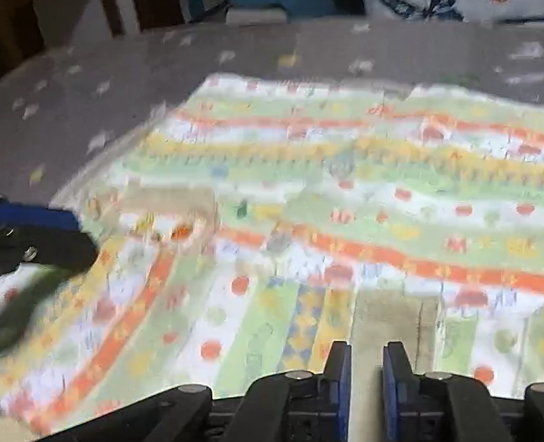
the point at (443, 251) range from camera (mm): 218
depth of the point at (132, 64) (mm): 544
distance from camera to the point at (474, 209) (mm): 234
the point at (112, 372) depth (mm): 186
